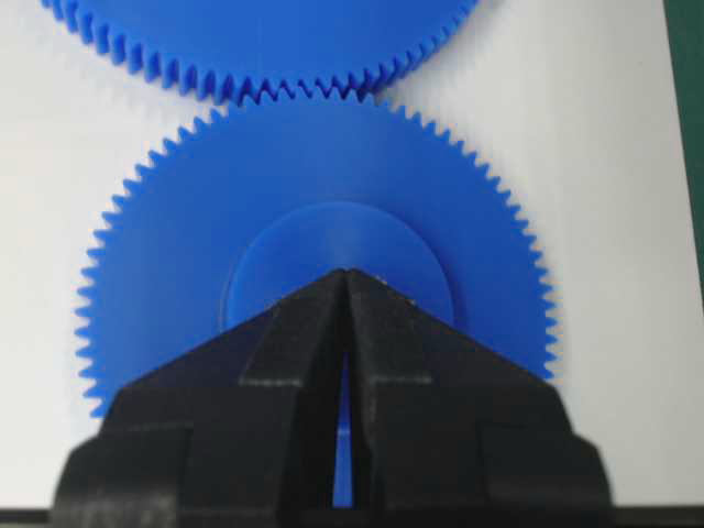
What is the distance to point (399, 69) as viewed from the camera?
0.187m

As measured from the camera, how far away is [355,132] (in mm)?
180

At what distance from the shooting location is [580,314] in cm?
20.2

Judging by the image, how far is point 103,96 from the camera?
7.35 inches

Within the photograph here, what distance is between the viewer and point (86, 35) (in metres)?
0.178

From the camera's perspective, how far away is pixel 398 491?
0.067 m

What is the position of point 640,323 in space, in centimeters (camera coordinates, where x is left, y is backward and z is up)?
(-8.4, -20.5, -1.4)

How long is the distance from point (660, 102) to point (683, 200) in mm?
30

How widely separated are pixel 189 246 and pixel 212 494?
11.5 centimetres

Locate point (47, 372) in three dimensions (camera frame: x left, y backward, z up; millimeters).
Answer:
(75, -178, -24)

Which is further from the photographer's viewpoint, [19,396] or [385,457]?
[19,396]

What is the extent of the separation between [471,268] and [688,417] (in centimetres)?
8.3

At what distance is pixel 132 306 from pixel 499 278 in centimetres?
9.1

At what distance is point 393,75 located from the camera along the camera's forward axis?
0.620 ft

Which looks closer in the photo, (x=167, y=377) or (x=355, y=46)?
(x=167, y=377)

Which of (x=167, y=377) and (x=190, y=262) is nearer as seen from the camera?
(x=167, y=377)

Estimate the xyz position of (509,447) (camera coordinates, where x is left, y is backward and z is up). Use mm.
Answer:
(-17, -73, -18)

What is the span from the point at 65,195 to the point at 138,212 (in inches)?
0.89

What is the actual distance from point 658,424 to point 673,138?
8.4cm

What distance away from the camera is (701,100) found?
0.213 metres

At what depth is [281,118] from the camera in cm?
17.9
